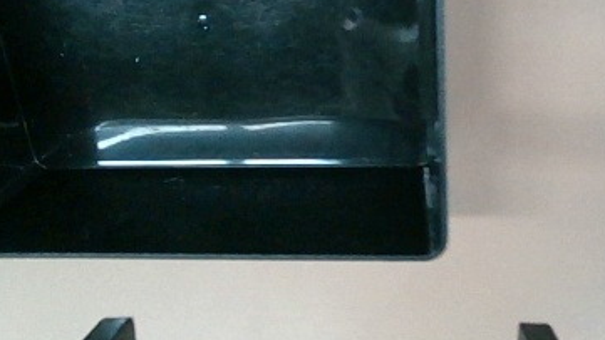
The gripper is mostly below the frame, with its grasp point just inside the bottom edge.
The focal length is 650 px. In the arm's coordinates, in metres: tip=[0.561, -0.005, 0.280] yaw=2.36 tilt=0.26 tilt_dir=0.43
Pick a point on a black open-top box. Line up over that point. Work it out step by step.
Black open-top box: pixel (146, 41)
Going straight down, the gripper lands at: (395, 47)
Error right in the picture ≈ -0.167 m
Error up in the picture ≈ -0.001 m
Picture right, in the arm's axes = (cos(yaw), sin(yaw)) = (cos(2.36), sin(2.36)) = (-0.710, 0.704)
Picture up, in the arm's axes = (-sin(yaw), cos(yaw)) = (-0.704, -0.710)
Move = error right * picture right + error up * picture up = -0.167 * (-0.710, 0.704) + (-0.001) * (-0.704, -0.710) = (0.119, -0.117) m
Target = tip + move = (0.561, -0.005) + (0.119, -0.117) = (0.680, -0.122) m
Length of the move = sqrt(0.119^2 + (-0.117)^2) = 0.167 m
Already lined up (within 0.02 m)? 0.167 >= 0.02, so no
